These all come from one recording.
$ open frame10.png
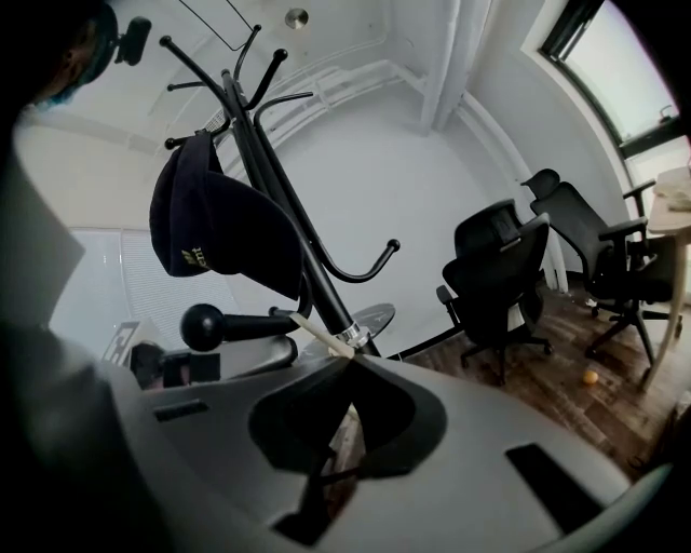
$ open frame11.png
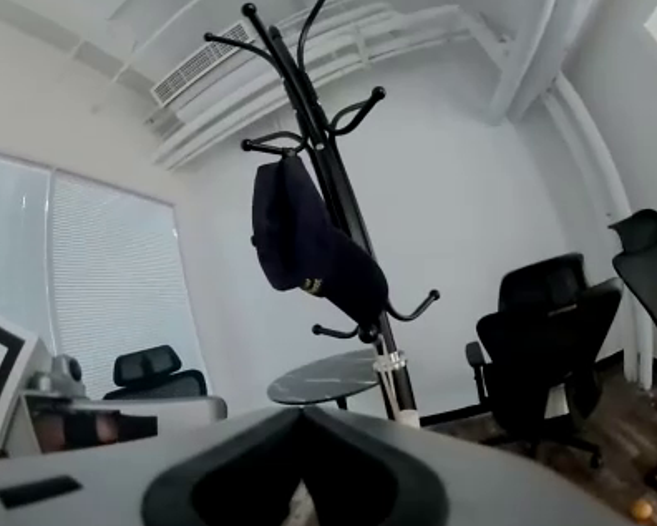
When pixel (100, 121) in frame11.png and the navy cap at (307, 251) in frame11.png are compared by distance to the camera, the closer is the navy cap at (307, 251) in frame11.png.
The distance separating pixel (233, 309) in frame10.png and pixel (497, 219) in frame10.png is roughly 7.5 feet.
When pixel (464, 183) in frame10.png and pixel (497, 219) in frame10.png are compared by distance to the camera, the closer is pixel (497, 219) in frame10.png.
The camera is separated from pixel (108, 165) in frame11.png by 4.9 feet.
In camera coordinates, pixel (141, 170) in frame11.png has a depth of 5.9 feet.
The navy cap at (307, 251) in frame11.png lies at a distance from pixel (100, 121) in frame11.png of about 8.2 feet.
